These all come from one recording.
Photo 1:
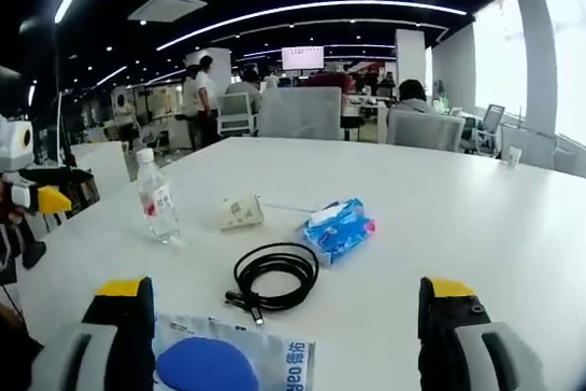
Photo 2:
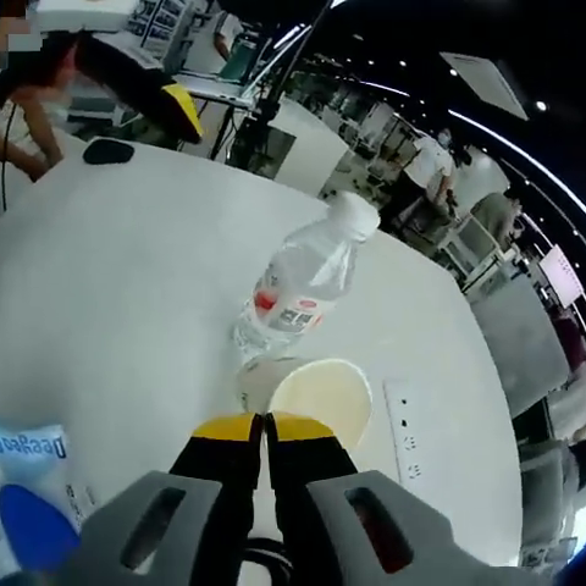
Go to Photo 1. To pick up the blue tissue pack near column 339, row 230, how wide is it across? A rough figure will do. Around 8 cm
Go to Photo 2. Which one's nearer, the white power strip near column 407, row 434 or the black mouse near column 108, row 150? The white power strip
